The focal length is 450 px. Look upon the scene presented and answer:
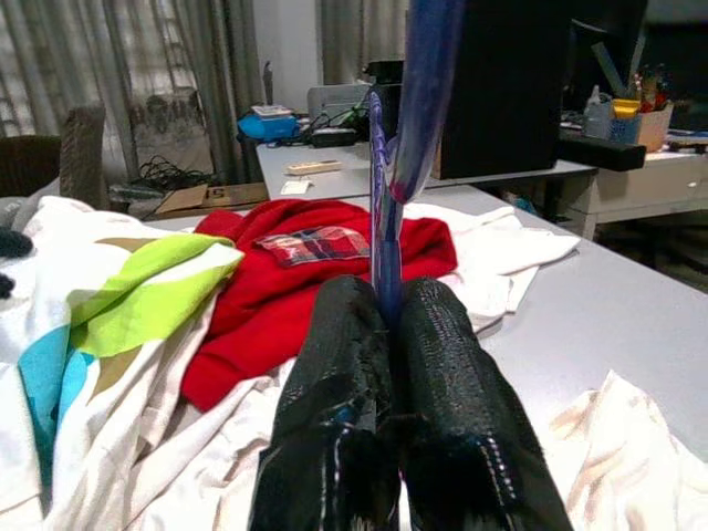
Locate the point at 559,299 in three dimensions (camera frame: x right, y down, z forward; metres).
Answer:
(0.207, 0.040, 0.451)

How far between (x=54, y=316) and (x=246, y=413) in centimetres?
12.5

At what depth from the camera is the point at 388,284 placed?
8.5 centimetres

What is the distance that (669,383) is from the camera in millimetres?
328

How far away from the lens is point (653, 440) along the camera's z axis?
25.6 centimetres

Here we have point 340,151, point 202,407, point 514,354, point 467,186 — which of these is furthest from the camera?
point 340,151

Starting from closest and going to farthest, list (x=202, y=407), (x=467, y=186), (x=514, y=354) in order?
(x=202, y=407)
(x=514, y=354)
(x=467, y=186)

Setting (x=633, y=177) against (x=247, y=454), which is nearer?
(x=247, y=454)

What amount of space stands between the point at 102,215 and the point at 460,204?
0.560 meters

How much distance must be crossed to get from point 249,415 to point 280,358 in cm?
4.8

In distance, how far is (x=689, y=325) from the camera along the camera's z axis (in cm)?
39.8

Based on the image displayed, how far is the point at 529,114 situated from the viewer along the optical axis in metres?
0.872

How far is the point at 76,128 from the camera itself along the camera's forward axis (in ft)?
4.248

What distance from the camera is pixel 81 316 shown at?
273 millimetres

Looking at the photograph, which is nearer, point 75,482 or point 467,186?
point 75,482

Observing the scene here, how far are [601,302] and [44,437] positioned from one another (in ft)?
1.509

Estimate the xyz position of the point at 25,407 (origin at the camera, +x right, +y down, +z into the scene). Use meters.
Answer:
(-0.171, 0.077, 0.234)

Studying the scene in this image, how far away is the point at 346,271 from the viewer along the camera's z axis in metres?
0.390

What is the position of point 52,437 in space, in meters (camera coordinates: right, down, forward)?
(-0.160, 0.094, 0.238)

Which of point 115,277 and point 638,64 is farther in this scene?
point 638,64

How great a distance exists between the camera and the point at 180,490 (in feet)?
0.785

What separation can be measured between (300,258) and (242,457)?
6.84 inches

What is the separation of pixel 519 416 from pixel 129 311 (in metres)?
0.275
